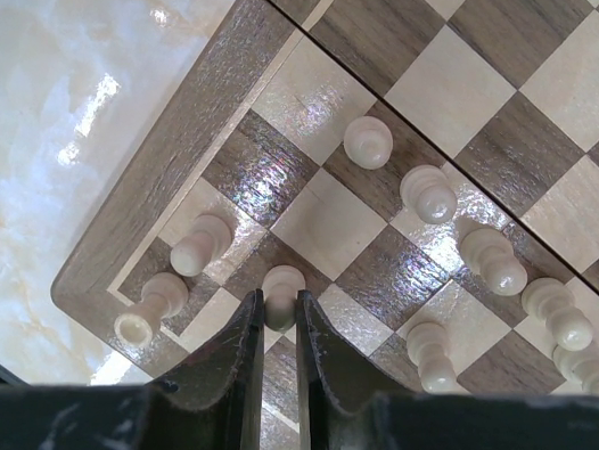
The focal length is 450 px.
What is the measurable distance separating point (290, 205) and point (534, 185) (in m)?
0.082

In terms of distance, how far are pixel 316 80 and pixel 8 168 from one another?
0.465 ft

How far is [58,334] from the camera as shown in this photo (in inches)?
8.41

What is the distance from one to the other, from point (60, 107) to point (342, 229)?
12.6 centimetres

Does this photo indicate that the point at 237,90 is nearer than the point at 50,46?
Yes

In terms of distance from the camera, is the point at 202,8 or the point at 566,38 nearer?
the point at 566,38

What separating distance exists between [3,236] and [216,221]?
114mm

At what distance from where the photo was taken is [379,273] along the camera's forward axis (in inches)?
6.37

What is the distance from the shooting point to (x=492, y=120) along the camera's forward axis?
144 millimetres

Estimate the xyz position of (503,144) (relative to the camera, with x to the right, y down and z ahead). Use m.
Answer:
(0.066, -0.026, 0.145)

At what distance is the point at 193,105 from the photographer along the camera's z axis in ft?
0.496

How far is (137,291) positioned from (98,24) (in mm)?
104

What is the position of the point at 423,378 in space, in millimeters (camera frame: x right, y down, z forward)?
(41, 51, 146)

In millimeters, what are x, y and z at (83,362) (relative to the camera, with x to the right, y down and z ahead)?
(-107, 69, 217)

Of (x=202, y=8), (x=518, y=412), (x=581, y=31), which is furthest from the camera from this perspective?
(x=202, y=8)

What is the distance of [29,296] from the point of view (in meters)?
0.209

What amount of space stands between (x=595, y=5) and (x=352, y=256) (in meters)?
0.105

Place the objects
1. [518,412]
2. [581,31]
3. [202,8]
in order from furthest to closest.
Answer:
[202,8] → [581,31] → [518,412]

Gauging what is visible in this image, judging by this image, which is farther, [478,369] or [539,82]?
[478,369]

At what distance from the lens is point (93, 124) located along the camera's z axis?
0.600ft

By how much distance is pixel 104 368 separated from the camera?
217 mm

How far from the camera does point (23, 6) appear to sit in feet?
0.566

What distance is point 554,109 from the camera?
0.141 m
